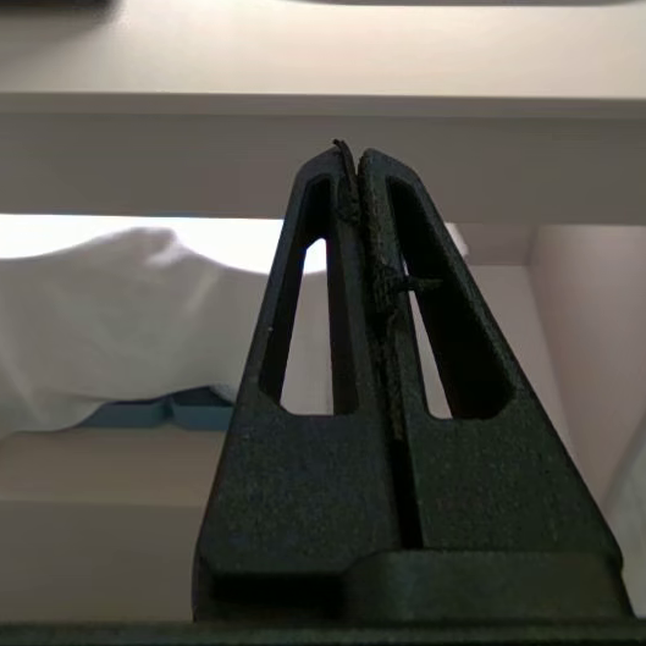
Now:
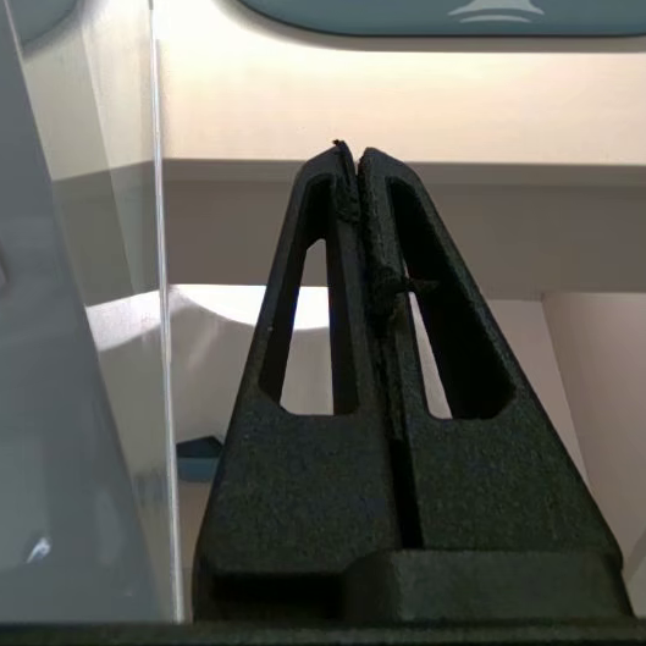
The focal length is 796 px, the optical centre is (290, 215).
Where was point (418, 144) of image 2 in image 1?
[393, 87]
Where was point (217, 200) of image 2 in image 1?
[215, 133]
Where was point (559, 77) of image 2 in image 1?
[525, 27]
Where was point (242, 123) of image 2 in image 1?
[237, 64]
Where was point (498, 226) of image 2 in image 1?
[467, 157]
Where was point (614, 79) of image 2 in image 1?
[574, 29]
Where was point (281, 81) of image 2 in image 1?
[273, 29]
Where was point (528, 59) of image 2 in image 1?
[497, 11]
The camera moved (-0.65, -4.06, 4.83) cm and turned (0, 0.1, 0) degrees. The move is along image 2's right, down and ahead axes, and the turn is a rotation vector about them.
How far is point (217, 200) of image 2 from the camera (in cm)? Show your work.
Same point in image 1: (215, 133)
Lens distortion: small
With the camera's turn undone = (215, 133) rotated by (0, -0.1, 0) degrees = (214, 133)
Disparity in y = 133 - 200 = -67 px
Pixels from centre = 133 - 215 = -82 px
Depth = (focal length × move down - pixels from centre × move ahead) / disparity = (796 × (-4.06) - (-82) × 4.83) / (-67) = (-3231.76 - (-396.06)) / (-67) = -2835.7 / (-67) = 42.3 cm
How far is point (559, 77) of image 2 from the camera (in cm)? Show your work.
Same point in image 1: (525, 27)
Lens distortion: small
With the camera's turn undone = (525, 27) rotated by (0, -0.1, 0) degrees = (523, 27)
Disparity in y = 27 - 77 = -50 px
Pixels from centre = 27 - 215 = -188 px
Depth = (focal length × move down - pixels from centre × move ahead) / disparity = (796 × (-4.06) - (-188) × 4.83) / (-50) = (-3231.76 - (-908.04)) / (-50) = -2323.72 / (-50) = 46.5 cm
